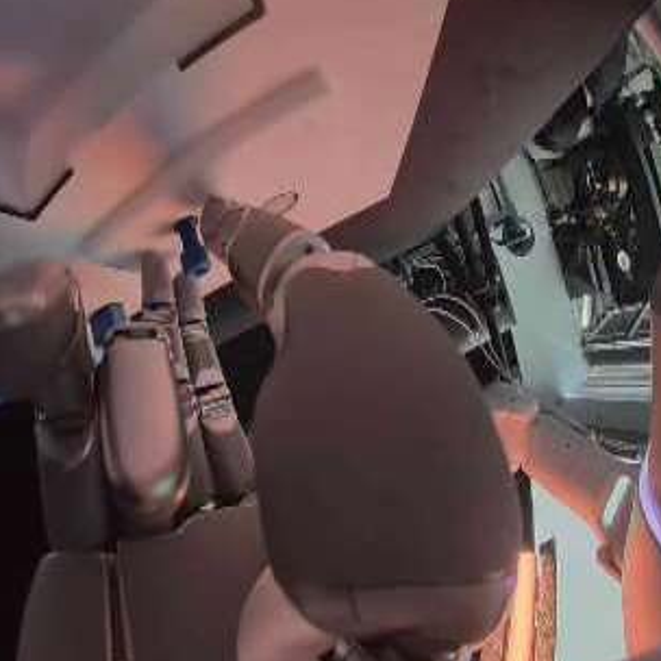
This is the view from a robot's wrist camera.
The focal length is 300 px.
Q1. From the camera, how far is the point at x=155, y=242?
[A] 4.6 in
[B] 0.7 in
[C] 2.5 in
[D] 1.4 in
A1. [A] 4.6 in

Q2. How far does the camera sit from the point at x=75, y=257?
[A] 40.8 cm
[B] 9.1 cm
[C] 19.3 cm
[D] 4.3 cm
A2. [B] 9.1 cm

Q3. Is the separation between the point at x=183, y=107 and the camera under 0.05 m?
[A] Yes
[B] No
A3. [B] No

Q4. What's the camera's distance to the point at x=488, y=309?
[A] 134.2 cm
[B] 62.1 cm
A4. [B] 62.1 cm

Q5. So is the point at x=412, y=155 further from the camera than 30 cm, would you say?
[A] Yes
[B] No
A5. [B] No

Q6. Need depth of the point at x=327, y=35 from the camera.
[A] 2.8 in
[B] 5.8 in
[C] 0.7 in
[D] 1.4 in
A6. [A] 2.8 in

